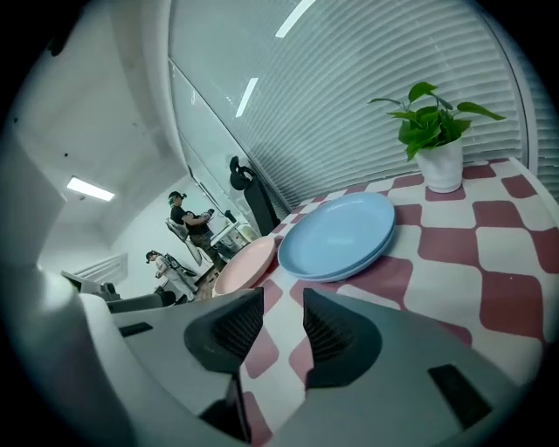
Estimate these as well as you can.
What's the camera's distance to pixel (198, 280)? Somewhere near 2934 millimetres.
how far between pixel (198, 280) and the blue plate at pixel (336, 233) That's roughly 3774 millimetres.
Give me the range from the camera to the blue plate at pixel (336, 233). Estimated at 279 millimetres.
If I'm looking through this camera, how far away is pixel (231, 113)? Approximately 603 millimetres.
